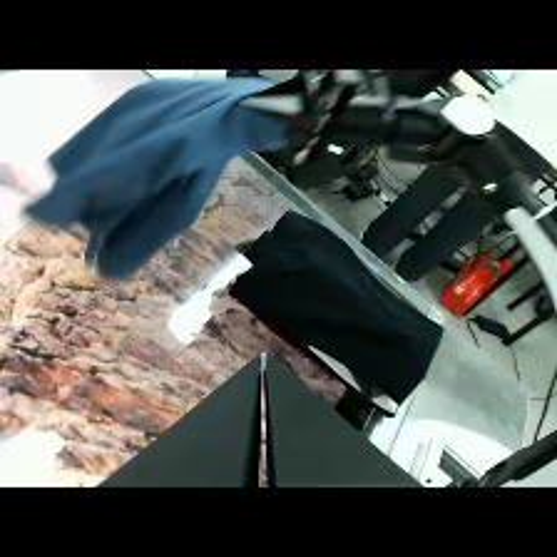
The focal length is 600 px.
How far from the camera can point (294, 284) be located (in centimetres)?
97.0

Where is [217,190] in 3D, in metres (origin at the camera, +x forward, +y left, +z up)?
(1.159, 0.081, 0.190)

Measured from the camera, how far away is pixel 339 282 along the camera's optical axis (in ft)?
3.176

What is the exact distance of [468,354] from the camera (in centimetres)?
126.4

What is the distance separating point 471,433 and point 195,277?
0.580 metres

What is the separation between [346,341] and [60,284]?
46.1cm

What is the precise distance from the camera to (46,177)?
3.076 ft

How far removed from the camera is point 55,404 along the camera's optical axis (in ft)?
2.295

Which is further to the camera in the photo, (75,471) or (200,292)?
(200,292)

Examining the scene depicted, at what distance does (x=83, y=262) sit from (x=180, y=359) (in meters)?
0.199

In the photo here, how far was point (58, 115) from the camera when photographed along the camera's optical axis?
105.3 cm

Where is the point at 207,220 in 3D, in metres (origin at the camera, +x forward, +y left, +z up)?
(1.082, 0.094, 0.123)

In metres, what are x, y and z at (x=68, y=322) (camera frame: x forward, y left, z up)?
(0.785, 0.251, -0.045)

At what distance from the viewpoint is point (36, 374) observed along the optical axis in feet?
2.334

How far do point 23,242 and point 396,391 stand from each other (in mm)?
634

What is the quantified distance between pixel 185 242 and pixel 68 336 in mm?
302

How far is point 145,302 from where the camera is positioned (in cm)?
87.8

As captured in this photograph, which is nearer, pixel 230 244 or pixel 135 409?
pixel 135 409

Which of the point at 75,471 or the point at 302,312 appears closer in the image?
the point at 75,471

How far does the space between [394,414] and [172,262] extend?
0.448m

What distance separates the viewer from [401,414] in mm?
1026
